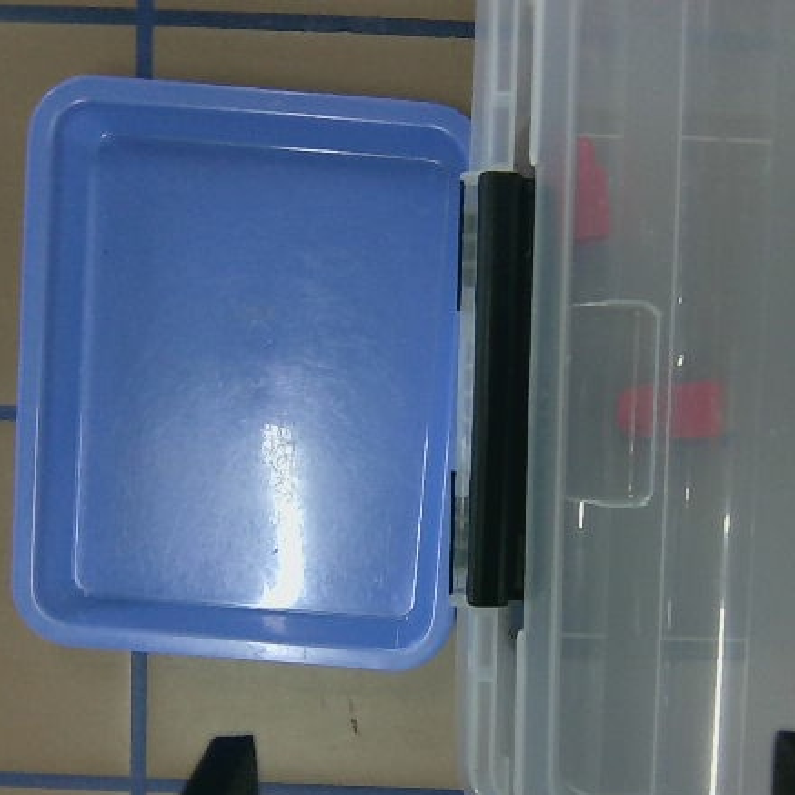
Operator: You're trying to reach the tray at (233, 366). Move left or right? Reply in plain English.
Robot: Horizontally, the tray is offset from the gripper to the left.
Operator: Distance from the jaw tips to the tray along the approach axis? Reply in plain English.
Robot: The approach depth from the fingertips to the tray is about 361 mm.
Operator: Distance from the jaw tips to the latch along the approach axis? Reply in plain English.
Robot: To be level with the latch, the gripper must still advance 186 mm.
